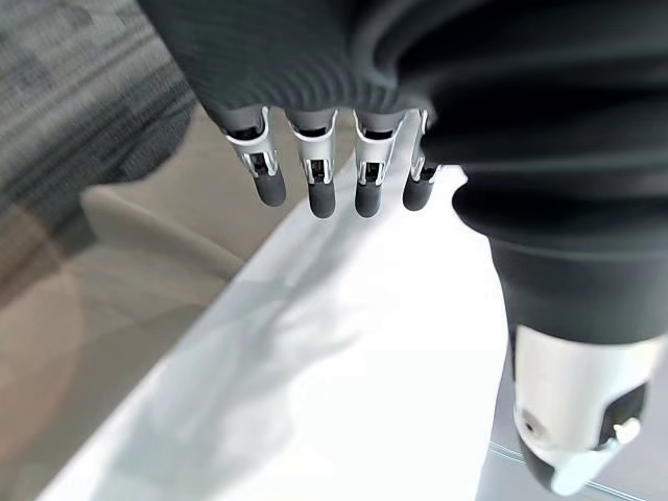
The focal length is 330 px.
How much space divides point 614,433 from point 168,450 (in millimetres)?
208

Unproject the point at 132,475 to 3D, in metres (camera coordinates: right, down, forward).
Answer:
(-0.113, 0.112, 0.177)

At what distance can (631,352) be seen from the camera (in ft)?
0.196

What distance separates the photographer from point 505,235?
6.0cm

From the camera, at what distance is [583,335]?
62mm

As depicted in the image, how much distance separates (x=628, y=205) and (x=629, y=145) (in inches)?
0.40

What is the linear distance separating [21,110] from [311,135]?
0.606 m

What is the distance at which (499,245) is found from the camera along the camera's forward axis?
2.53 inches

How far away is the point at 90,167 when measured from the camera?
1.864ft

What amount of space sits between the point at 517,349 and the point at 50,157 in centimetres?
69.2

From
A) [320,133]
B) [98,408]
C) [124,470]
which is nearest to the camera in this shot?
[320,133]

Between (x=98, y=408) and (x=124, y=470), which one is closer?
(x=124, y=470)

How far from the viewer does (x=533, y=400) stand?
76 mm

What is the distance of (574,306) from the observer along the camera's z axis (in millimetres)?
60

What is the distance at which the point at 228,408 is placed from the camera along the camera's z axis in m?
0.203

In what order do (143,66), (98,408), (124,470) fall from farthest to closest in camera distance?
(143,66) → (98,408) → (124,470)

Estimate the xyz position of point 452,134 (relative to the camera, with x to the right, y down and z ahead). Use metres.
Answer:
(0.020, -0.024, 0.058)

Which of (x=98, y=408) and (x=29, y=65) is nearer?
(x=98, y=408)

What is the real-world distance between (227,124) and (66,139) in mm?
623

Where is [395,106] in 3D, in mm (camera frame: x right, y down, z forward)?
(11, -34, 68)

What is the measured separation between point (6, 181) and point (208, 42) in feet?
2.012

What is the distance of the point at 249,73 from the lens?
0.067m

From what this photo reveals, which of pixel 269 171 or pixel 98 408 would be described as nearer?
pixel 269 171
